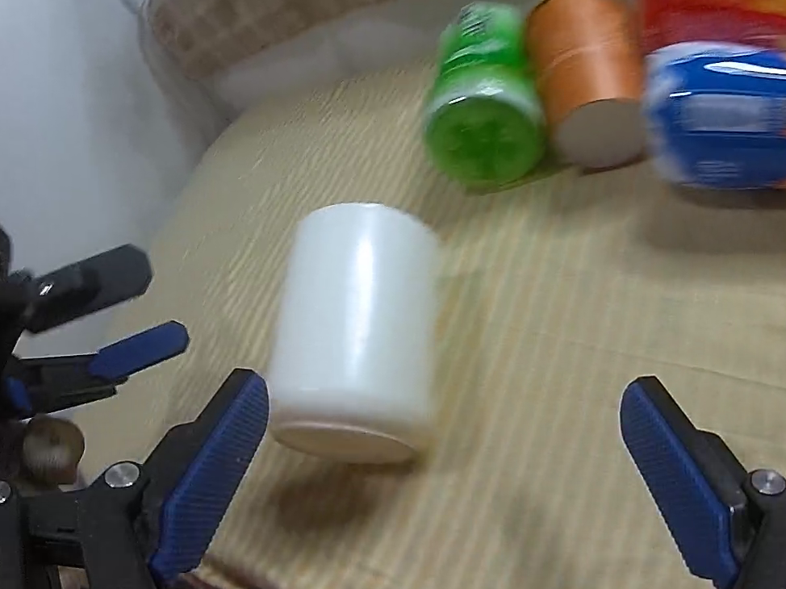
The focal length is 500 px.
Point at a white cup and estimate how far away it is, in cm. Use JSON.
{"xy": [352, 365], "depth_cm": 16.5}
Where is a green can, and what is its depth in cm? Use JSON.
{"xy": [486, 128], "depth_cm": 23.8}
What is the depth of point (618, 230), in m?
0.206
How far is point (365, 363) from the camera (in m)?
0.167
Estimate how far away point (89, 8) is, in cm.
42.2
